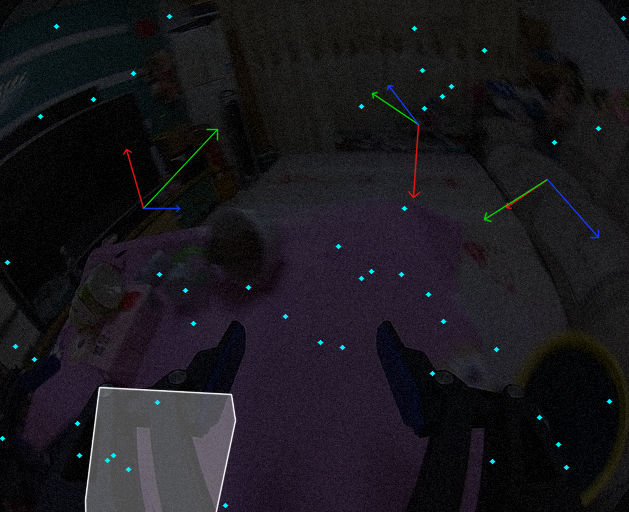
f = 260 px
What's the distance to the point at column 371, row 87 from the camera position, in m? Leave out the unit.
2.13
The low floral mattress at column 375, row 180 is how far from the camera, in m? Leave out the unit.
1.66
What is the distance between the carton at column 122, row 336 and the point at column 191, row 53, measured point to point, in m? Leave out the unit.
2.55
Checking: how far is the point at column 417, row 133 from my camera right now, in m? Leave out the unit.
2.04
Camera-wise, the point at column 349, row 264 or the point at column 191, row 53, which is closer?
point at column 349, row 264
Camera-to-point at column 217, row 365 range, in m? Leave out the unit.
0.08
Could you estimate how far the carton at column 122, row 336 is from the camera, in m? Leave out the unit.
0.21
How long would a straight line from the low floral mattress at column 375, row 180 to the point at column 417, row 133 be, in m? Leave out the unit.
0.89
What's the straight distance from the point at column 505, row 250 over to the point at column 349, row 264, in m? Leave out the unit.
1.07
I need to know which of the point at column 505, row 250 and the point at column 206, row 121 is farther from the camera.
point at column 206, row 121
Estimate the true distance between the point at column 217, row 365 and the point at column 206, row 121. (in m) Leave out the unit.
2.55
